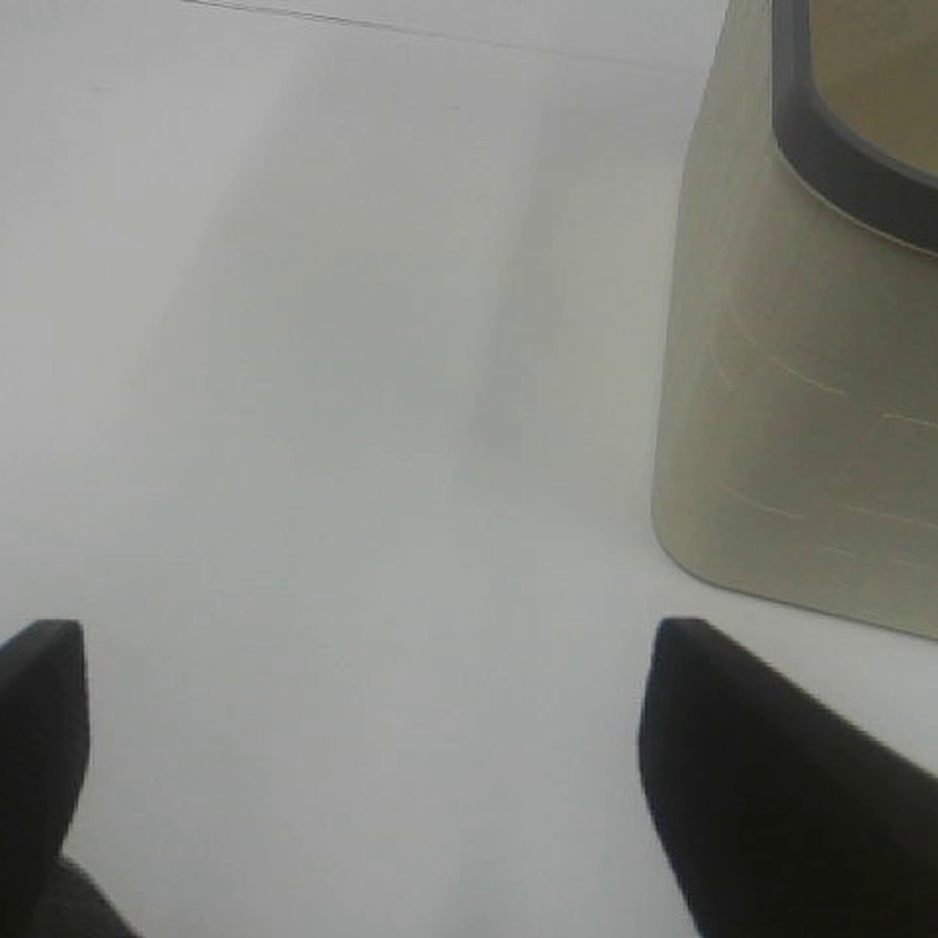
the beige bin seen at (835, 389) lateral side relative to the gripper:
Right
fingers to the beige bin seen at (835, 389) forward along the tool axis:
19.4 centimeters
